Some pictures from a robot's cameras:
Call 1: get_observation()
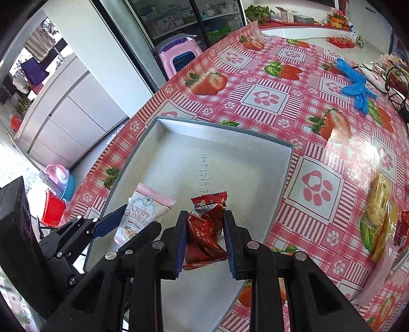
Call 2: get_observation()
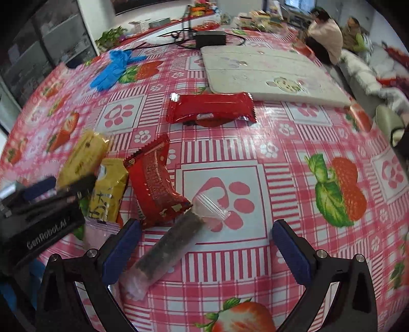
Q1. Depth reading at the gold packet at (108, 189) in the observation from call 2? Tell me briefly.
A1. The depth is 11.7 centimeters.

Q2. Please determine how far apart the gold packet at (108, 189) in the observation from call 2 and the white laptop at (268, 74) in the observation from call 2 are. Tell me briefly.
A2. It's about 24.5 centimeters.

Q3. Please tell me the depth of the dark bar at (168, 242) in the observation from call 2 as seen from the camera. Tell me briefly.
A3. 9.7 centimeters, roughly.

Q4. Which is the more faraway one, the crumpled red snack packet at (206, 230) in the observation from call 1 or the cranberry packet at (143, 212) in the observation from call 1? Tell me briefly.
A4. The cranberry packet is further.

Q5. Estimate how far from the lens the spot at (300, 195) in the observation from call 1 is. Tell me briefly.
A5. That's 16.3 centimeters.

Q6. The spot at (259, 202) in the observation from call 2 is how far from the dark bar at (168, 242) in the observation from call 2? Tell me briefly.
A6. Roughly 7.4 centimeters.

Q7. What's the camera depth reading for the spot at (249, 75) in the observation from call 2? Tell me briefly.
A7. Estimated at 17.9 centimeters.

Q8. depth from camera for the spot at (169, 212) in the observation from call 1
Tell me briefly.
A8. It's roughly 19.5 centimeters from the lens.

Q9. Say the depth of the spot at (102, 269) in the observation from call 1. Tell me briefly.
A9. 5.2 centimeters or so.

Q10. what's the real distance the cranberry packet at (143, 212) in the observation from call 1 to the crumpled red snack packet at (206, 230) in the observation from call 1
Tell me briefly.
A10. Somewhere around 8.4 centimeters.

